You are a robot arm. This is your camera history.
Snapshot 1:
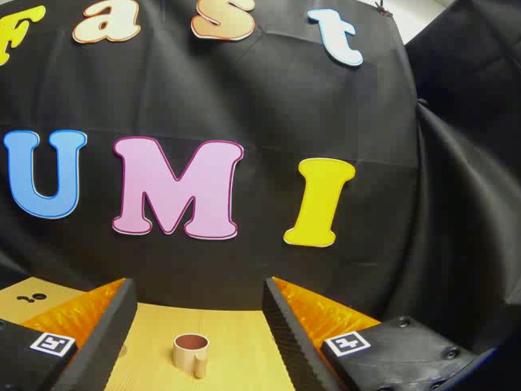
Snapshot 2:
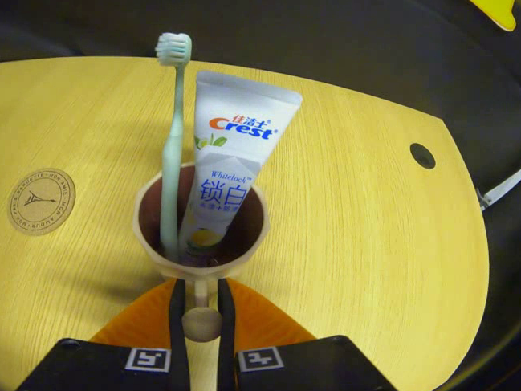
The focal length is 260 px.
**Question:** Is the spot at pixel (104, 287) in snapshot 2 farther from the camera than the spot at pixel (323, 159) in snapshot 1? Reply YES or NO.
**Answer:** NO.

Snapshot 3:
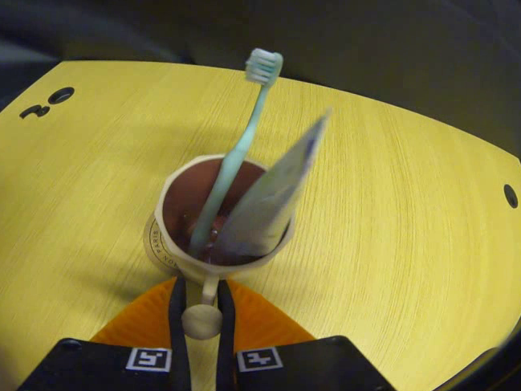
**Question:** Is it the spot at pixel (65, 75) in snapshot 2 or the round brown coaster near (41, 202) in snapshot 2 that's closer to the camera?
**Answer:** The round brown coaster near (41, 202) in snapshot 2.

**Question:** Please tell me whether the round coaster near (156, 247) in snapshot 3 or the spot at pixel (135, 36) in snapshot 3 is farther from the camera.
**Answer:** The spot at pixel (135, 36) in snapshot 3.

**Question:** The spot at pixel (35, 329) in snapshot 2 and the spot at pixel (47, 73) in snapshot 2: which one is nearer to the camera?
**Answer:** The spot at pixel (35, 329) in snapshot 2.

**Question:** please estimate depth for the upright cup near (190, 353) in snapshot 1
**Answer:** 44.6 centimetres.

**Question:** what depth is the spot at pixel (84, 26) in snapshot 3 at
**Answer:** 25.7 centimetres.

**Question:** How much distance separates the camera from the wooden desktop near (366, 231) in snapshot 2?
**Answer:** 24.3 centimetres.

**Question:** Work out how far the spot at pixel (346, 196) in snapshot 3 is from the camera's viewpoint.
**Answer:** 25.2 centimetres.

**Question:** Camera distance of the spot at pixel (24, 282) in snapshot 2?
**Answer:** 14.7 centimetres.

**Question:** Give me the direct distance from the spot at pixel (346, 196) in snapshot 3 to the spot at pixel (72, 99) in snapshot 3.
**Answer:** 39.7 centimetres.

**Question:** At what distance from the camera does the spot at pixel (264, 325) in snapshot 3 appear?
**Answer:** 10.6 centimetres.

